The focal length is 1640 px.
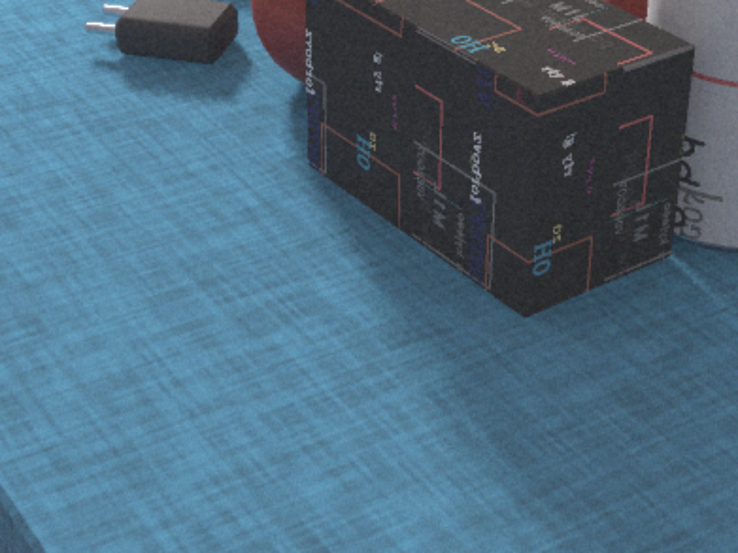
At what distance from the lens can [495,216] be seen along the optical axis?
52.6cm

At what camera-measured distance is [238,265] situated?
559 mm

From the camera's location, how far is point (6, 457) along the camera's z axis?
0.473 m

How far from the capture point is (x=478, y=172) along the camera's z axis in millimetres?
526

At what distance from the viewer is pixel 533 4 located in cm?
54.6

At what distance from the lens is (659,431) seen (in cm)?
48.2

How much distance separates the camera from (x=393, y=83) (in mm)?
551
